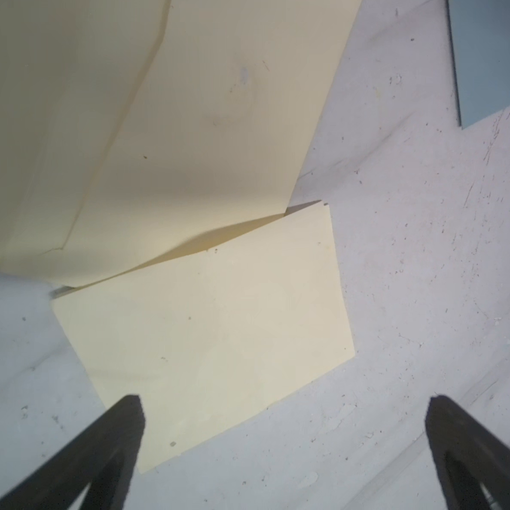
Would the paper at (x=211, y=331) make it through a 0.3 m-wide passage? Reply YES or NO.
YES.
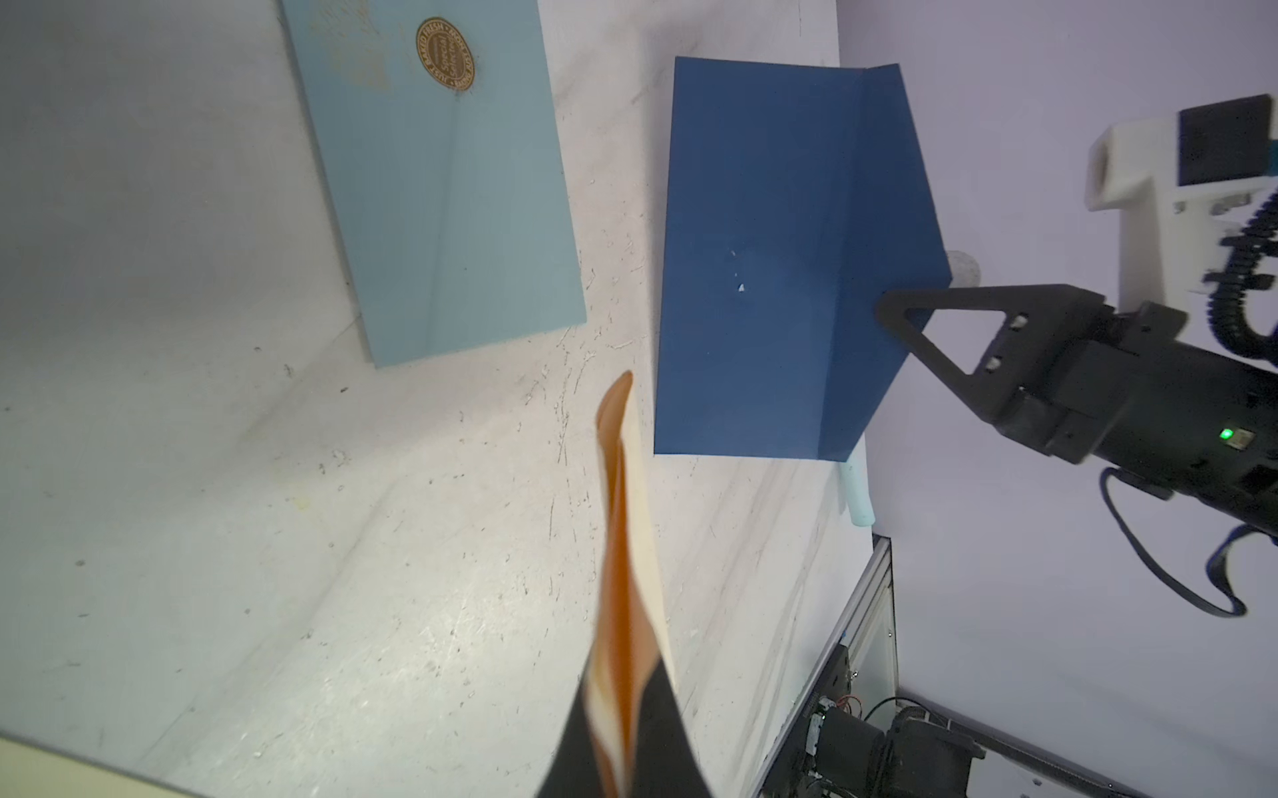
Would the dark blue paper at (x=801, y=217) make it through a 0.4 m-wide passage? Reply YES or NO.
YES.
